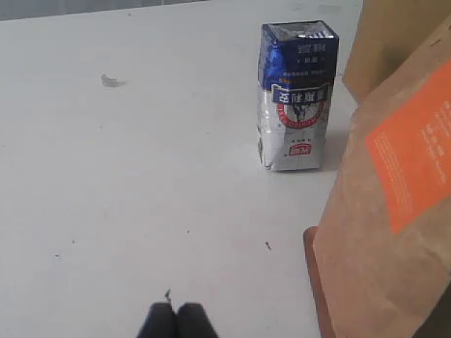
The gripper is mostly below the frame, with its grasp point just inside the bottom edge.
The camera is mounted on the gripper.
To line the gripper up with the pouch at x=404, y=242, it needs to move 86mm to the right.
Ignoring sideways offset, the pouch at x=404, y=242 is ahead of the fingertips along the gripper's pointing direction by 62mm.
